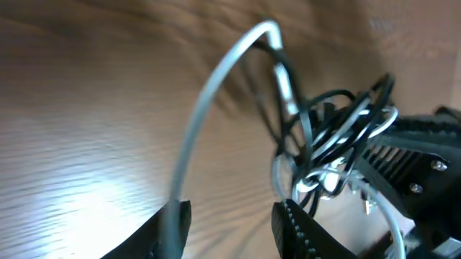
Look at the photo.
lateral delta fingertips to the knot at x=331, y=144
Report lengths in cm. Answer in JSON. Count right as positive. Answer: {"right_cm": 6.9}
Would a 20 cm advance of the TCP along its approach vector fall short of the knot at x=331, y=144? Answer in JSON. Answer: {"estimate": false}
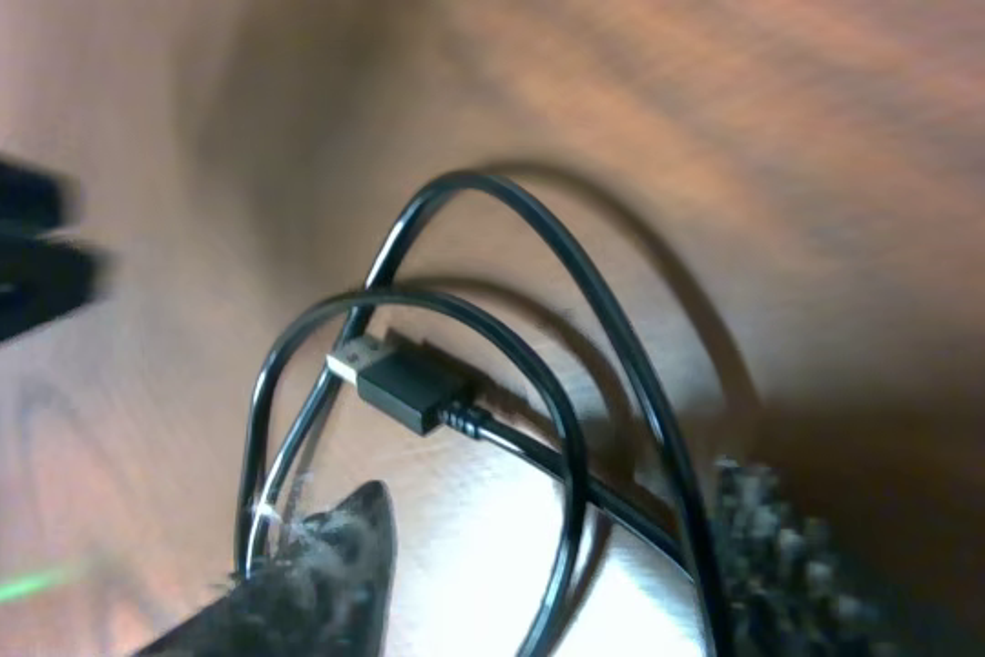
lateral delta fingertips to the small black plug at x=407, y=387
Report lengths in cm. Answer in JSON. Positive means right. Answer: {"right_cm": -2.9}
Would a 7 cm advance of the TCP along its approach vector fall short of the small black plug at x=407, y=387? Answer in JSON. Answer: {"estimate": false}
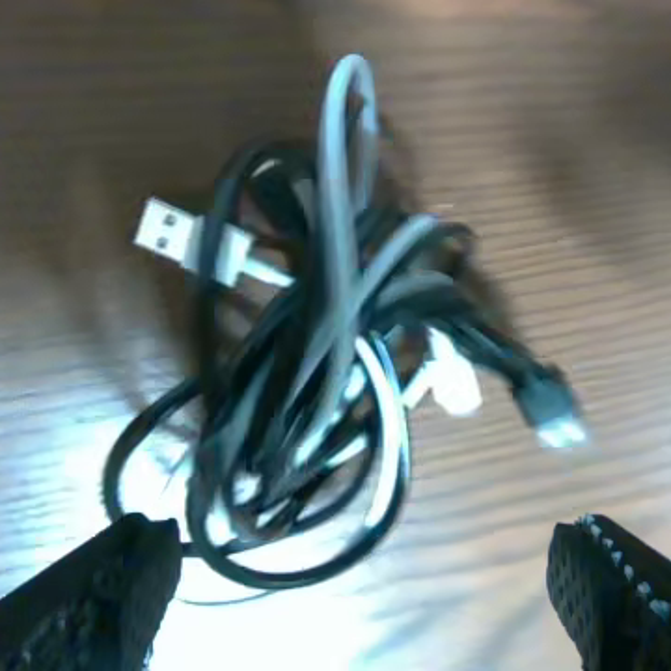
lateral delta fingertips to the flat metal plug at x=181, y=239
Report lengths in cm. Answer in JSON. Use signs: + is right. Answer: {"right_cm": -4.5}
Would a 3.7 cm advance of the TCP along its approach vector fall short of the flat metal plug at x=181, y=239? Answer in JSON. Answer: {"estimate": true}
